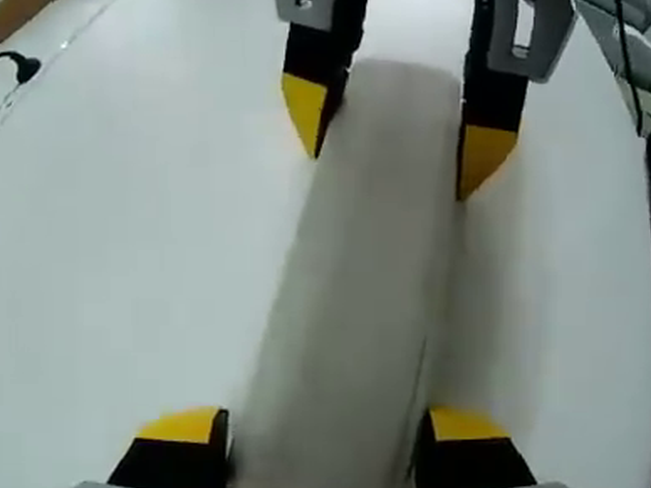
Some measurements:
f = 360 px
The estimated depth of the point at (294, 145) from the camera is 7 inches.
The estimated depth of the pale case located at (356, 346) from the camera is 4 inches.
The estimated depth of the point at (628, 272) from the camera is 5 inches.
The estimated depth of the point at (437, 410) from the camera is 4 inches.
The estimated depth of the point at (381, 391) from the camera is 4 inches.
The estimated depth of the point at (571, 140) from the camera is 7 inches.
